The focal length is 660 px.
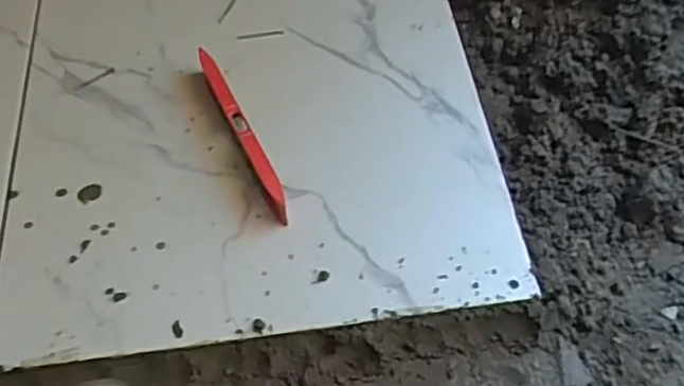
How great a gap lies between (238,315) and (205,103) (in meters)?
0.254

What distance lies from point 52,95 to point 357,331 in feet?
1.439

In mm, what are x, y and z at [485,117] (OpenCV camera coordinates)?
(156, -82, 722)

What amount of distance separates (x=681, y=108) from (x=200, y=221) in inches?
20.39

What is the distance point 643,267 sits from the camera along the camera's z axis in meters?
0.655

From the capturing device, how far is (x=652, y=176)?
2.221 feet

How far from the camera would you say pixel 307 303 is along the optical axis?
607 millimetres

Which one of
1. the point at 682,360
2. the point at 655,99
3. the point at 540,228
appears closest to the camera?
the point at 682,360

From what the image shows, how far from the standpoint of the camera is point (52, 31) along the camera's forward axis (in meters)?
0.806

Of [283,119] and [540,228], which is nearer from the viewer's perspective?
[540,228]

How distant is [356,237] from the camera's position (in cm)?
64.0

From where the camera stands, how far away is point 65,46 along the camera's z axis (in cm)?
79.1

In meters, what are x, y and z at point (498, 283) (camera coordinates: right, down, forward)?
(0.144, 0.083, 0.611)

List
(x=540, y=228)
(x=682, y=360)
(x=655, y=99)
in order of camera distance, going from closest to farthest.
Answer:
1. (x=682, y=360)
2. (x=540, y=228)
3. (x=655, y=99)

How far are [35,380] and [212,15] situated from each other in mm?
453

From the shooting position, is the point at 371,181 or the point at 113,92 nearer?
the point at 371,181

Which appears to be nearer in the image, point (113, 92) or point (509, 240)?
point (509, 240)

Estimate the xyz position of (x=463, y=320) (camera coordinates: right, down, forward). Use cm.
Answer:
(10.9, 11.5, 59.8)

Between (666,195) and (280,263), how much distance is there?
389 millimetres

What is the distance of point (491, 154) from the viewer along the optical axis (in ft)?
2.268

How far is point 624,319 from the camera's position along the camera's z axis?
1.998 feet

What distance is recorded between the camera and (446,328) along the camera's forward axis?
0.596 m

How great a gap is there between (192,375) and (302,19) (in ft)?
1.413
